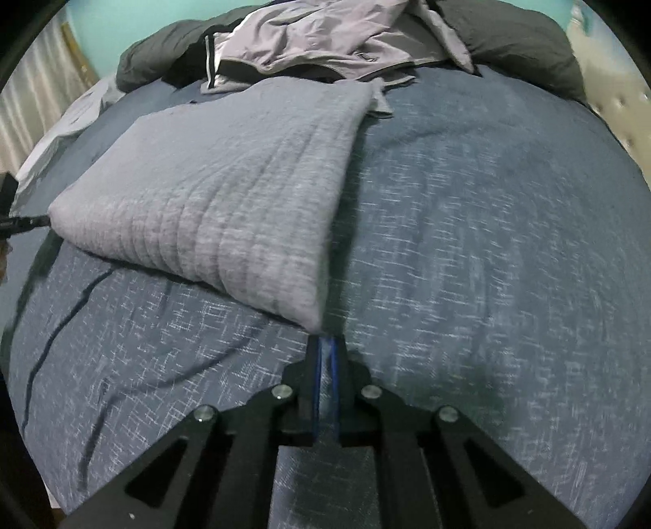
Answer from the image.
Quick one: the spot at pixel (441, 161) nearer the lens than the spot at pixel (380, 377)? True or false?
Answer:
false
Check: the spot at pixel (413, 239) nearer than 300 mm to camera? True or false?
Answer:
true
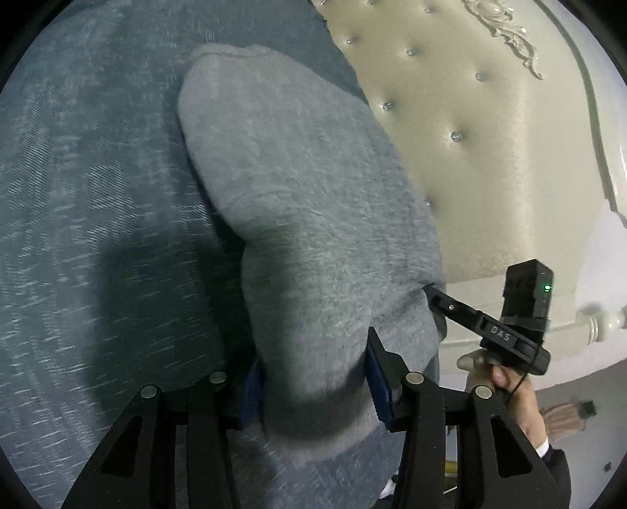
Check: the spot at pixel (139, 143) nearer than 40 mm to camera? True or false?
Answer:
false
